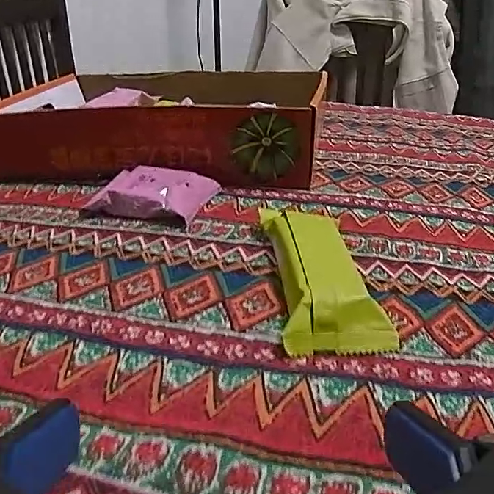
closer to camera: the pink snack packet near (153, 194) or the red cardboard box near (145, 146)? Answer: The pink snack packet
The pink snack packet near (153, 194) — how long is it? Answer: 8.1 cm
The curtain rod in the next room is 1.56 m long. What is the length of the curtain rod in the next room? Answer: 1.56 m
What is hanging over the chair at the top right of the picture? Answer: It is a light beige garment that looks like a jacket.
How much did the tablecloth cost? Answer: The photo doesn't show what the tablecloth cost, so I can't tell.
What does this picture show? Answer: A green wrapped packet and a pink one lie on a colourful patterned tablecloth in front of an open red box, with dark gripper fingers at the lower edges.
